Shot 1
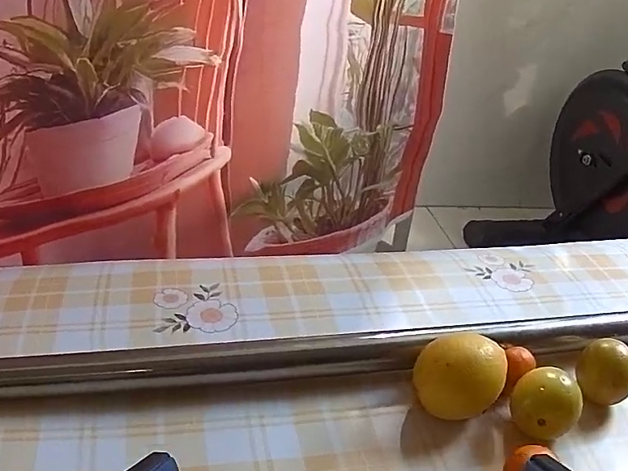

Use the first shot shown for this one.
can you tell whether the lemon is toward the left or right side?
Right.
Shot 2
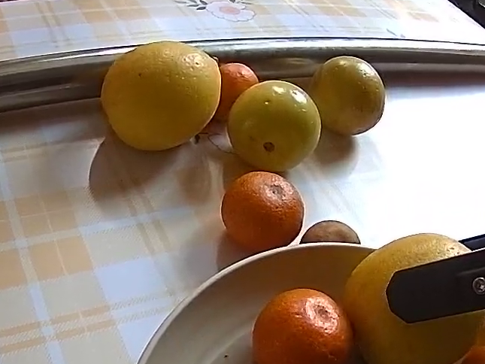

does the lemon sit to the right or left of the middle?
Left.
